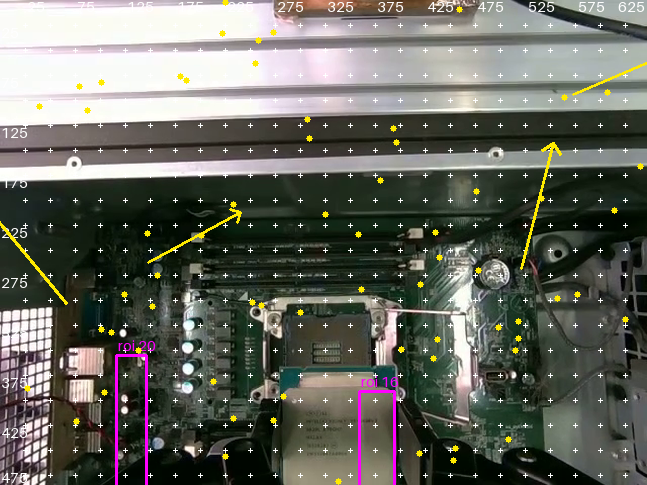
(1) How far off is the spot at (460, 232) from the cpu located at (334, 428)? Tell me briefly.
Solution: The distance is about 175 mm.
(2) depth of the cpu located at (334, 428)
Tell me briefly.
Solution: Its depth is about 146 mm.
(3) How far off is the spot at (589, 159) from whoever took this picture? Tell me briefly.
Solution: It's roughly 128 mm from the lens.
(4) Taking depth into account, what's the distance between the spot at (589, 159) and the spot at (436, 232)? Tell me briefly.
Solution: About 133 mm, straight-line.
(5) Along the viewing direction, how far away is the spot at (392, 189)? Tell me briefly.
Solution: It's about 208 mm away.
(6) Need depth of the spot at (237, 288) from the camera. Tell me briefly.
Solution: 274 mm or so.
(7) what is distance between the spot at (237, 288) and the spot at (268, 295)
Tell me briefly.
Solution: About 22 mm, straight-line.
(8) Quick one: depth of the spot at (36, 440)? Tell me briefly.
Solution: Depth: 233 mm.
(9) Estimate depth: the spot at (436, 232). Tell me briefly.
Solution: Approximately 259 mm.
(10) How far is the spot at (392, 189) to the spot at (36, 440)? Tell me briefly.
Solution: Somewhere around 252 mm.
